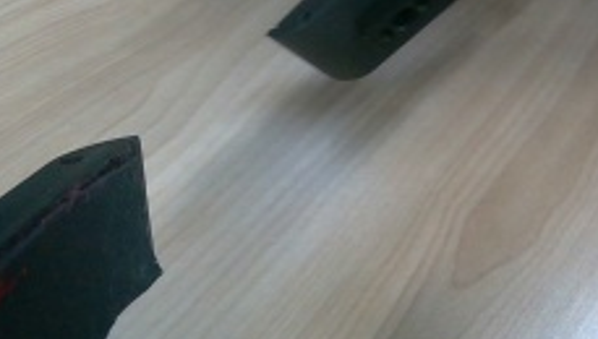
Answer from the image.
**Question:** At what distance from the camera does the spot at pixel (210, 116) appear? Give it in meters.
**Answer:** 0.212m

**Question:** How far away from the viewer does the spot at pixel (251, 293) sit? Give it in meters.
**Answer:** 0.178m

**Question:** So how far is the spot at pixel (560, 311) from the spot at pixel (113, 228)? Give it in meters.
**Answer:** 0.144m

